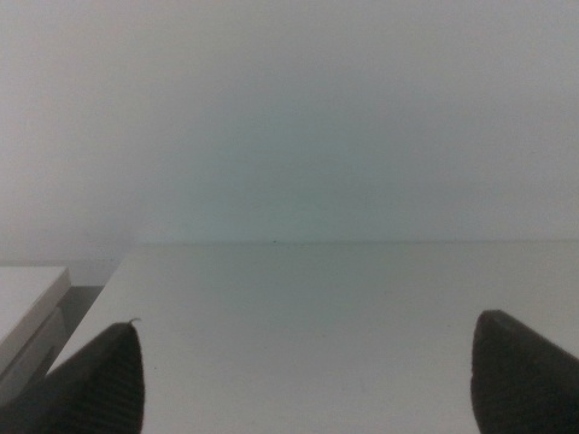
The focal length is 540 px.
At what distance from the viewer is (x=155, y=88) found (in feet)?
1.934

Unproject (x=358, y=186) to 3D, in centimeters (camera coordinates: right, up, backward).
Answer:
(7.9, 3.5, -62.3)

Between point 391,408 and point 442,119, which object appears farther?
point 442,119

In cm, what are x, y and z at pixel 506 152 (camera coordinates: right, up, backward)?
(23.8, 7.1, -60.0)

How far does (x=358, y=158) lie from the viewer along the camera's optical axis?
61.0 centimetres

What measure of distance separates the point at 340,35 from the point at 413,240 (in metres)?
0.250

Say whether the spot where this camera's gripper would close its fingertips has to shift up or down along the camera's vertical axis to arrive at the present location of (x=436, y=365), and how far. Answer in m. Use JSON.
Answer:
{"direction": "down", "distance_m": 0.091}

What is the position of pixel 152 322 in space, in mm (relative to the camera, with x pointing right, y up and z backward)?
(-127, -98, -509)

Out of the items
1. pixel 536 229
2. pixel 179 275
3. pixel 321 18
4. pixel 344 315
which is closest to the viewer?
pixel 344 315

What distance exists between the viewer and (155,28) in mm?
565

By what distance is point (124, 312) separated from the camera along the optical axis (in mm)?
527

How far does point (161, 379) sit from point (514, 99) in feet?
1.465

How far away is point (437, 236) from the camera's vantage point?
0.645 metres

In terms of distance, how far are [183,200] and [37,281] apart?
17.8 centimetres

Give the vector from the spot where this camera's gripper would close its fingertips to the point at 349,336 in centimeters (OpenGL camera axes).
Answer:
(4.8, -7.6, -36.1)

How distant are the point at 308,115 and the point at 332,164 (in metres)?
0.062

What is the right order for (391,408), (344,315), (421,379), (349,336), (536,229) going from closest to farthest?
(391,408) → (421,379) → (349,336) → (344,315) → (536,229)

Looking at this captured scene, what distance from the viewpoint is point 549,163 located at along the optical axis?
603 millimetres

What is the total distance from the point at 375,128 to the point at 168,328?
0.301 m

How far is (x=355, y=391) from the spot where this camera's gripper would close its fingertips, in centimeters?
31.6

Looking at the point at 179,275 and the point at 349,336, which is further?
the point at 179,275

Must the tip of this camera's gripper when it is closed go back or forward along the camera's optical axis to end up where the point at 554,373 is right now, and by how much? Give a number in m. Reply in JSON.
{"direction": "back", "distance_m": 0.032}

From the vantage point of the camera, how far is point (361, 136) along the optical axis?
600 mm

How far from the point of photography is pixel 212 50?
1.874ft

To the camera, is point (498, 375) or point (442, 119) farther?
point (442, 119)

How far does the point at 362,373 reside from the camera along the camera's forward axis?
43.3 centimetres

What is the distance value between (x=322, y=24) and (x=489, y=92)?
189mm
